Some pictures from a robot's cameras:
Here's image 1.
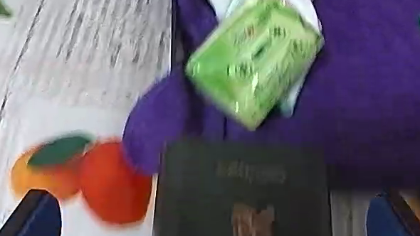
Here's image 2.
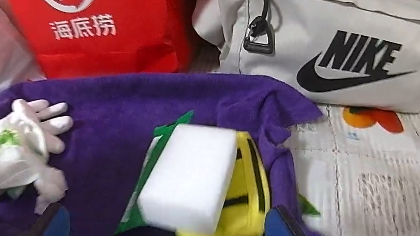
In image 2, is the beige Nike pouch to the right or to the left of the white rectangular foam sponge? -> right
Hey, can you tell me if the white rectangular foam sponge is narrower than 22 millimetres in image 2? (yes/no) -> no
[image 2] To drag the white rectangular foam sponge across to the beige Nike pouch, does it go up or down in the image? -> up
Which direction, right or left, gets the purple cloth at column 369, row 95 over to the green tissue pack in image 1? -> left
